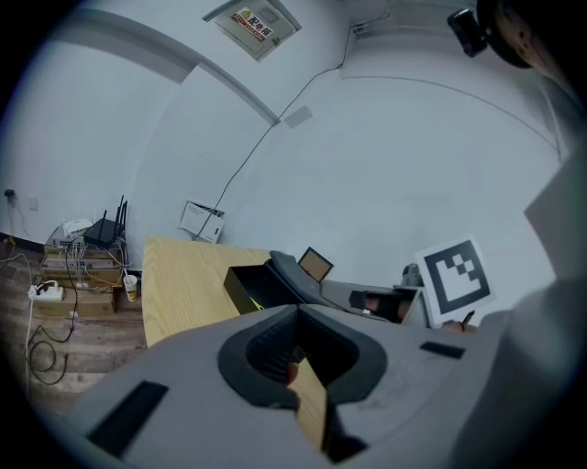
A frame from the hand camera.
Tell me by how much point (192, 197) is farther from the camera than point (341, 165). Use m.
0.129 metres, approximately.
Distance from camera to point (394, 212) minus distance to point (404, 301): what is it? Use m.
The gap is 0.384 metres.
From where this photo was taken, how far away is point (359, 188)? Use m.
Point (359, 188) sits about 0.582 metres away.
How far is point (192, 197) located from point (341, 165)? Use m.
That's roughly 0.931 metres.
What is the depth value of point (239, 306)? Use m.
Around 0.261 metres.
